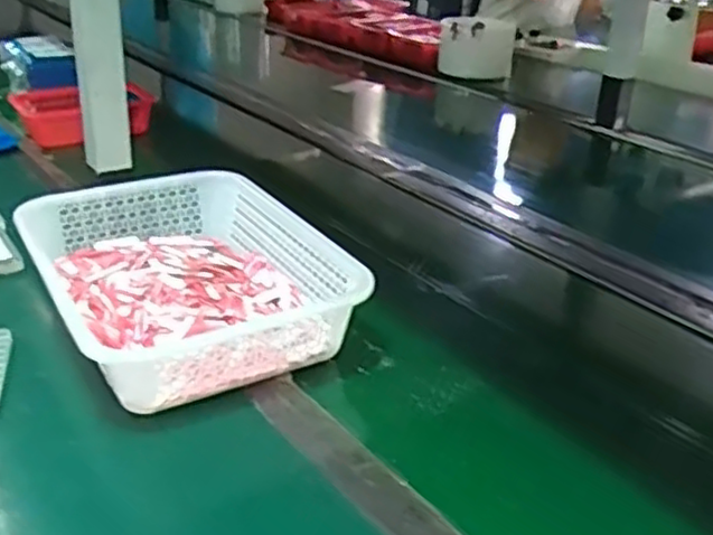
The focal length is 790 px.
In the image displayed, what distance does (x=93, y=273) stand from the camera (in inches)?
32.98

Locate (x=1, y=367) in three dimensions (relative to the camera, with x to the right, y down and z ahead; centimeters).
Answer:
(-32.8, 9.3, 71.7)

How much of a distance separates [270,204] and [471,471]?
41.0cm

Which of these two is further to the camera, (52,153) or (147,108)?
(147,108)

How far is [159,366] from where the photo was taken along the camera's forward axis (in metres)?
0.637

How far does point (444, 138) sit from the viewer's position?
191.2cm

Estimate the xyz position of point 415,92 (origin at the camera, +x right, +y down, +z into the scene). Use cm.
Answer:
(14.1, -41.9, 190.9)

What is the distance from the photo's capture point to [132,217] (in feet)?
3.038

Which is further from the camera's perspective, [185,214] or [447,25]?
[447,25]

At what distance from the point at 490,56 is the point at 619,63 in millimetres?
410

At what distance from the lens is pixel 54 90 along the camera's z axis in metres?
1.431

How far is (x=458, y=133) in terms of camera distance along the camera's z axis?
1.910 m

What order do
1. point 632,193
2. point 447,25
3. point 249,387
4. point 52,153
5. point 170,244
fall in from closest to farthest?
point 249,387 → point 170,244 → point 52,153 → point 447,25 → point 632,193

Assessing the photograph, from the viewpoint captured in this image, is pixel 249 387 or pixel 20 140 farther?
pixel 20 140

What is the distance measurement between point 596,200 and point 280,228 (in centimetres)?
82.9

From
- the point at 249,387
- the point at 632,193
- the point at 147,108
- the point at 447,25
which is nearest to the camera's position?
the point at 249,387

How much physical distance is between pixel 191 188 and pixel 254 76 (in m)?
1.742

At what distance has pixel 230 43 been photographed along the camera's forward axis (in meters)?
2.556

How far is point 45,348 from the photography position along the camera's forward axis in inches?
28.69

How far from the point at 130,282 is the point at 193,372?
193 millimetres

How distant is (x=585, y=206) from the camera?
1.514 metres

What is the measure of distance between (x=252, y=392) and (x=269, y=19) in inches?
78.88

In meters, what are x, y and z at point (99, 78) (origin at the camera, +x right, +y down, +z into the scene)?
(-0.288, -0.211, 0.875)
